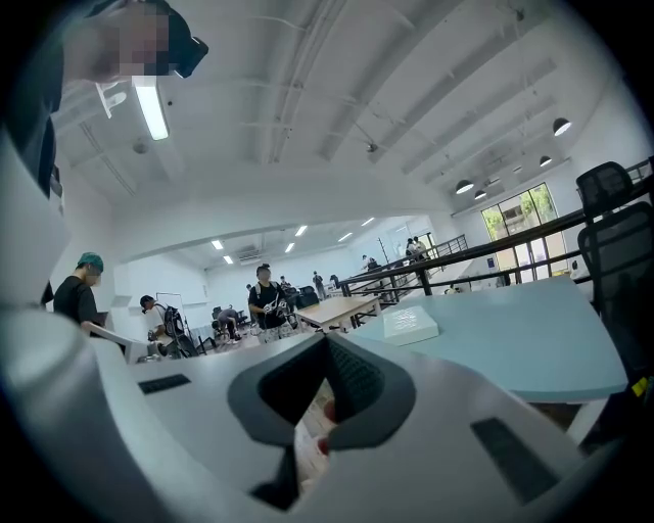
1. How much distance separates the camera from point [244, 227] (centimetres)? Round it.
Point [244, 227] sits about 217 centimetres away.
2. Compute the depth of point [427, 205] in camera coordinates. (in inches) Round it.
The depth is 190 inches.
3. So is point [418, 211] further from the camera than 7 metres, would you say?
no
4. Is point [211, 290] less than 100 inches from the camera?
no
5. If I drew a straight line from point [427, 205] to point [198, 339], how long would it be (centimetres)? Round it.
About 882 centimetres, straight-line.
